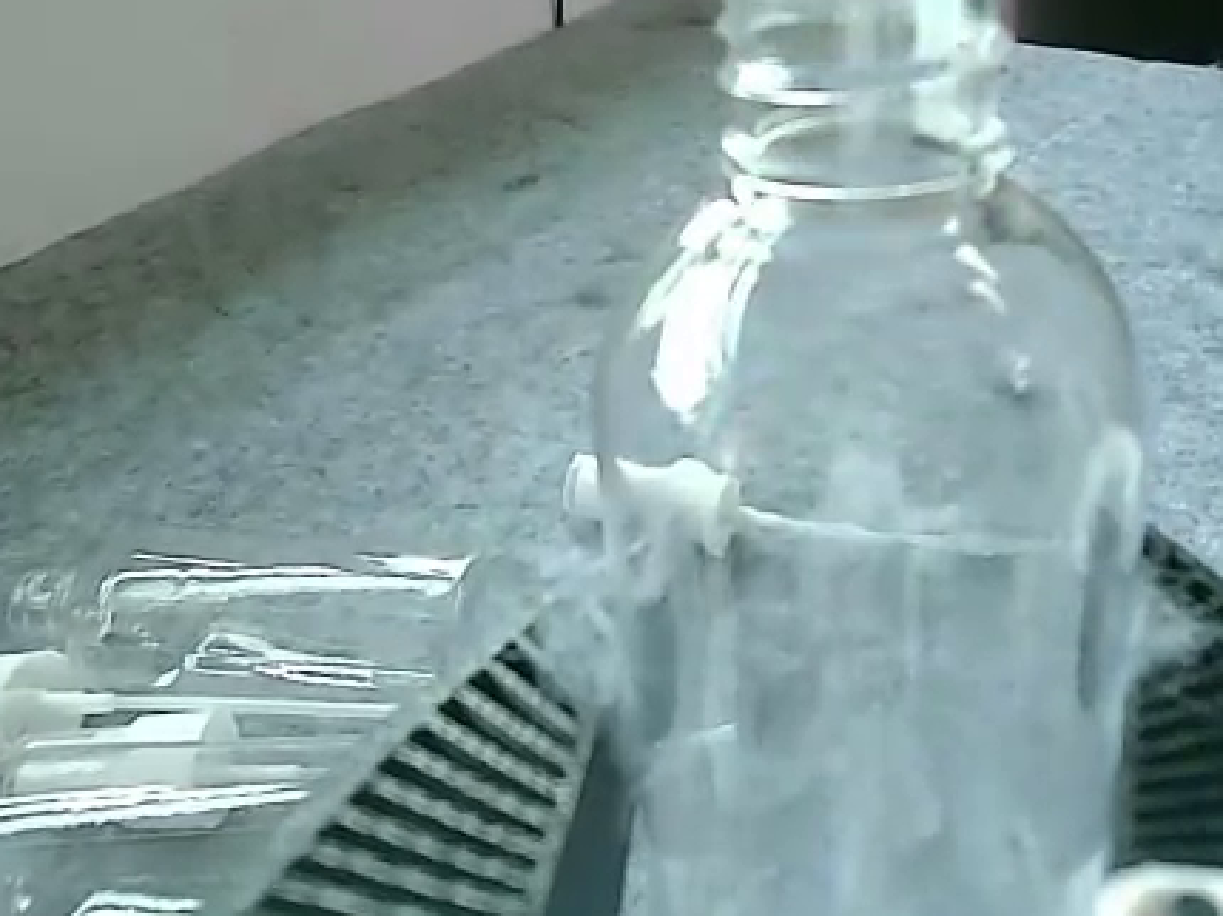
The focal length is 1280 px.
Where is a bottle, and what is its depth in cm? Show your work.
Position in the image: (291, 618)
Edges: (12, 603), (461, 619)
Size in the image = sqrt((461 - 12)^2 + (619 - 603)^2) = 449 px
Actual size ≈ 11.4 cm
Depth = focal length * actual size / size in the image = 1280 * 11.4 / 449 = 32.5 cm
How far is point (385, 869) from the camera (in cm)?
8.7
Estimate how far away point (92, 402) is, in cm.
39.9
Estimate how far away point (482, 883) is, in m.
0.09
